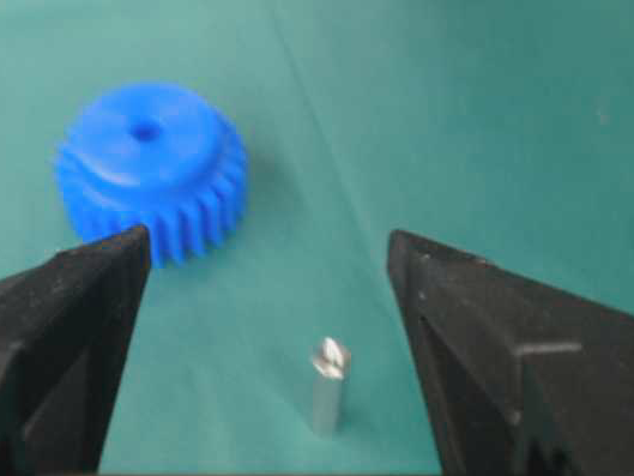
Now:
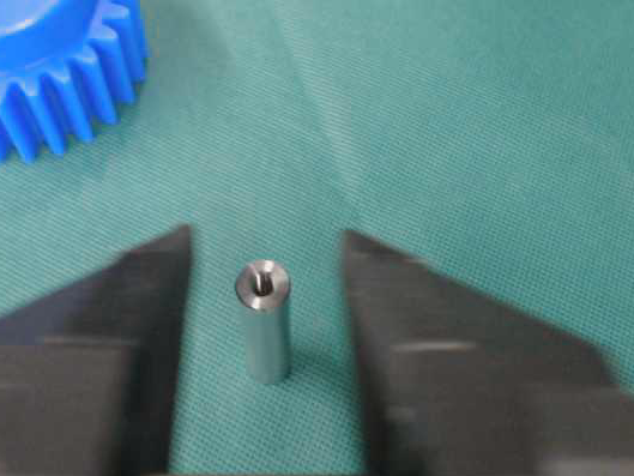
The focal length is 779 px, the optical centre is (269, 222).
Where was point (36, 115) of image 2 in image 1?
[170, 236]
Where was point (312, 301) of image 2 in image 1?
[360, 383]
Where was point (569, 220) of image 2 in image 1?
hidden
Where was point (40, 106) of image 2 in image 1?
[174, 229]
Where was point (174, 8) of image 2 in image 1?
[265, 163]
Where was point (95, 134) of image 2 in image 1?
[208, 252]
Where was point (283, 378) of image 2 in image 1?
[337, 435]
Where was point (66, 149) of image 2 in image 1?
[186, 262]
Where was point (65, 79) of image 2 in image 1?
[194, 213]
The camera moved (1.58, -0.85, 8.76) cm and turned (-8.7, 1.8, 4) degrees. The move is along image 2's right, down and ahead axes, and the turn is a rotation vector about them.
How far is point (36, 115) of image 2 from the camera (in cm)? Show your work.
Same point in image 1: (170, 236)
Lens distortion: small
Without the rotation = (170, 236) rotated by (8.7, -1.8, -4) degrees = (141, 125)
Parallax in x = 141 - 36 = 105 px
Pixels from centre = 141 - 269 = -128 px
Depth = (focal length · move right - pixels from centre · move ahead) / parallax = (779 · 1.58 - (-128) · 8.76) / 105 = (1230.82 - (-1121.28)) / 105 = 2352.1 / 105 = 22.4 cm
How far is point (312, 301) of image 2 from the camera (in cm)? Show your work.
Same point in image 1: (360, 383)
Lens distortion: small
Without the rotation = (360, 383) rotated by (8.7, -1.8, -4) degrees = (340, 257)
Parallax in y = 257 - 301 = -44 px
Pixels from centre = 257 - 222 = 35 px
Depth = (focal length · move down - pixels from centre · move ahead) / parallax = (779 · (-0.85) - 35 · 8.76) / (-44) = (-662.15 - 306.6) / (-44) = -968.75 / (-44) = 22.0 cm
